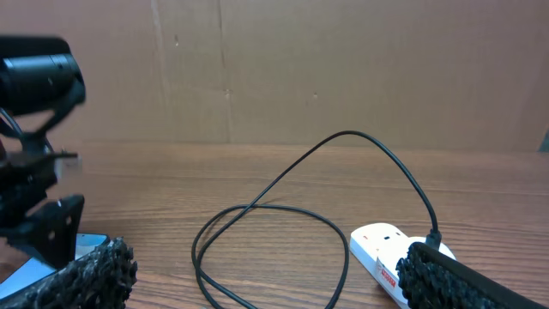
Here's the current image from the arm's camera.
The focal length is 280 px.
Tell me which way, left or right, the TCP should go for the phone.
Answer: left
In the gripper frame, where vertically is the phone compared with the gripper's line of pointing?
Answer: down: 182 millimeters
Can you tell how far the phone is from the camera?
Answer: ~315 millimeters
